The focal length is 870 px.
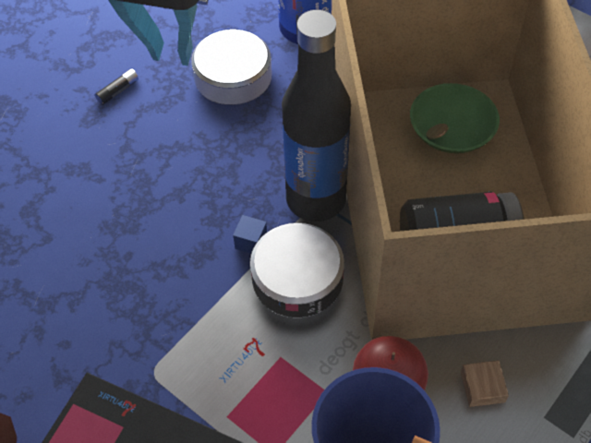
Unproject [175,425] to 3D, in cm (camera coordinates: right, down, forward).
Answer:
(-7.1, 12.1, 51.5)

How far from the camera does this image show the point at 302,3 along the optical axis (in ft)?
3.060

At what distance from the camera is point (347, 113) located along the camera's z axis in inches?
29.26

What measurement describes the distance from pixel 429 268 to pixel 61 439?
0.307 meters

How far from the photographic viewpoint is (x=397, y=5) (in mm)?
841

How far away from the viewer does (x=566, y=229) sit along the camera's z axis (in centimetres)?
65.0

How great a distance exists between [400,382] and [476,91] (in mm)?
452

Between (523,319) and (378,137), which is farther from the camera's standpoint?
(378,137)

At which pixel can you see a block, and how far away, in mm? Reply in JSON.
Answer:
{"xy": [484, 383], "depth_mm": 736}

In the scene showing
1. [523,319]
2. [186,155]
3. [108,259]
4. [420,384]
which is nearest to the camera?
[420,384]

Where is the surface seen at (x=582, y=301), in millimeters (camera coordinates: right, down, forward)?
(247, 69, 752)

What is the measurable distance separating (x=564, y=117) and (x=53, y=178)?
50.2cm

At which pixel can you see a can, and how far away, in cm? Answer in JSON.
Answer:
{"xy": [232, 67], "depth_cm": 91.9}

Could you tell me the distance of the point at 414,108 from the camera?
2.931 feet

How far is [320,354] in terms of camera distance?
2.529 feet

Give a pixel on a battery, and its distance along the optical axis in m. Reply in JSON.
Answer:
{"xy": [116, 87], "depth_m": 0.937}

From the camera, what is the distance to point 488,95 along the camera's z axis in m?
0.933

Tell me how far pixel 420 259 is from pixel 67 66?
50.7 centimetres

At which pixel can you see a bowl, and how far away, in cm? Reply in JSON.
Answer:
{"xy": [458, 113], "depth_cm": 91.4}

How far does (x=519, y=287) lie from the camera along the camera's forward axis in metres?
0.719

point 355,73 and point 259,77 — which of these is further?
point 259,77
